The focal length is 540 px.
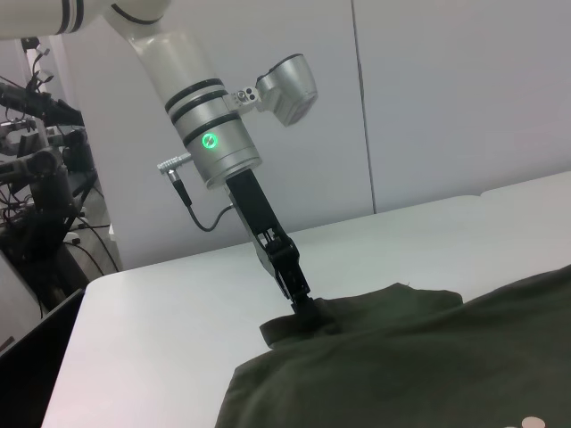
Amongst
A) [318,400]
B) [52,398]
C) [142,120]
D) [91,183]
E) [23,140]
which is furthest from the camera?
[91,183]

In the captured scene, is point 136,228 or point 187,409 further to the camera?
point 136,228

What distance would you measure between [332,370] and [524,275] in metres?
0.247

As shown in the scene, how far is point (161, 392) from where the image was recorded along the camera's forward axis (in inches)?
18.40

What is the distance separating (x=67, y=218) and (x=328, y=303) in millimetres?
1027

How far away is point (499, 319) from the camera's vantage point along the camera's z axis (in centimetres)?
47.8

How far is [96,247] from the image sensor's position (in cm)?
191.1

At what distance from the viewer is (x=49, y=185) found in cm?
132.9

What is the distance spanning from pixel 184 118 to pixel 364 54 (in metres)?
0.415

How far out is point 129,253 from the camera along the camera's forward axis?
0.820 m

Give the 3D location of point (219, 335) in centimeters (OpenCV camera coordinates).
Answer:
(-7.2, 12.1, 54.9)

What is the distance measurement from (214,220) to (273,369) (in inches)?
15.92

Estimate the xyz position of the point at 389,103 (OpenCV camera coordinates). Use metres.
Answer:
(0.151, -0.172, 0.827)

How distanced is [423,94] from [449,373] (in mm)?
525

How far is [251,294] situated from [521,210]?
1.299 ft

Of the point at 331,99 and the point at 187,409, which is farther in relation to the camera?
the point at 331,99

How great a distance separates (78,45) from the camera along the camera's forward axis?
0.732 metres

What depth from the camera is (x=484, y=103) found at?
854mm

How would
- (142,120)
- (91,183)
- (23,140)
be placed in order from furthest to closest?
(91,183) → (23,140) → (142,120)

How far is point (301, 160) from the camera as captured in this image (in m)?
0.828

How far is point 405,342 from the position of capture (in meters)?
0.459

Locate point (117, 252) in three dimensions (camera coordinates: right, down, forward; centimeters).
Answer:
(-26.4, 5.6, 82.7)

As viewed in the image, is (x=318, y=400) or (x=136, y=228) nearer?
(x=318, y=400)
